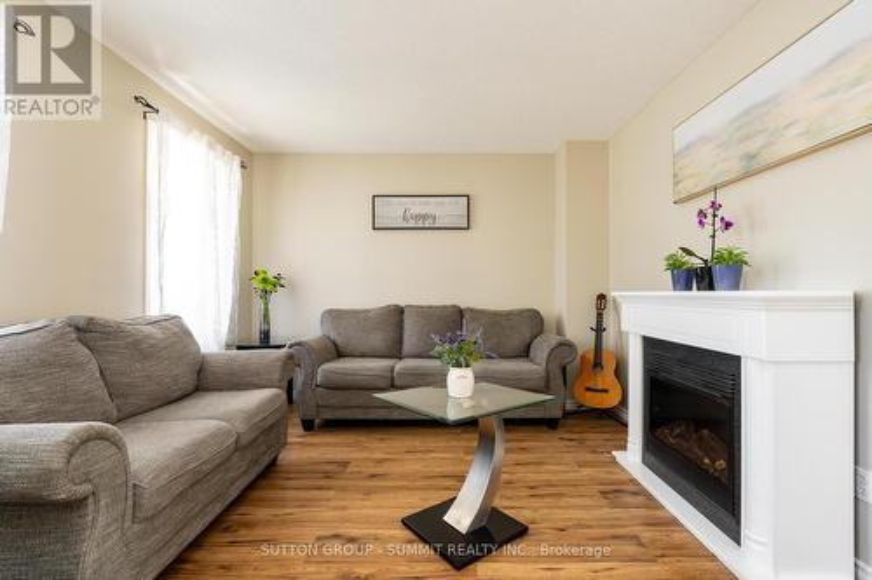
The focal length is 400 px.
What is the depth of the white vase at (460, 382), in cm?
187.8
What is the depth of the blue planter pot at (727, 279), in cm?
179.0
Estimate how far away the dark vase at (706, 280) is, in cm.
192.7
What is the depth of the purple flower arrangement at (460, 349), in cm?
192.7
